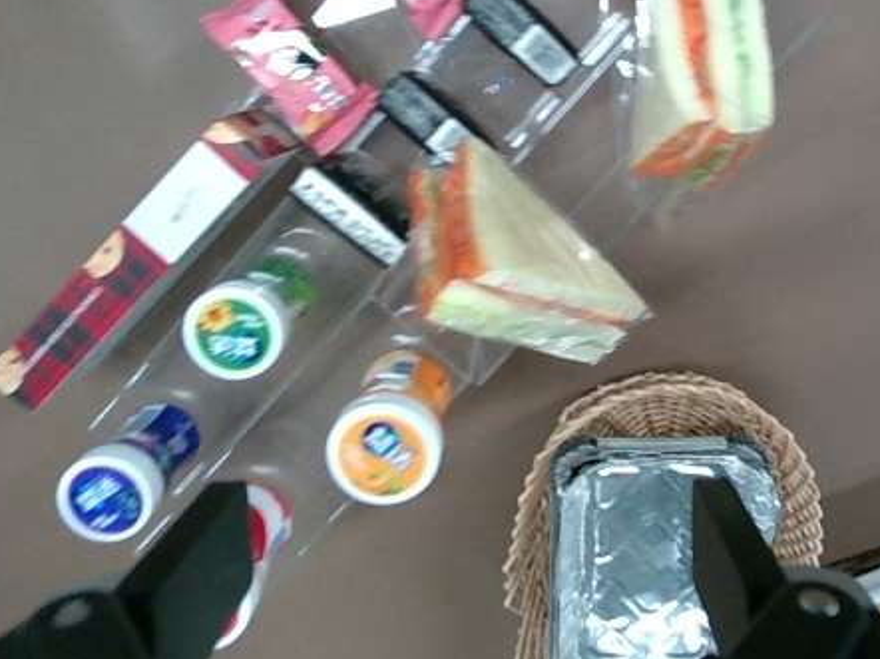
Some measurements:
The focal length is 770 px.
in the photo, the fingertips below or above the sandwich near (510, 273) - Below
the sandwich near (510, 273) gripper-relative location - Right 0 inches, up 0 inches, forward 7 inches
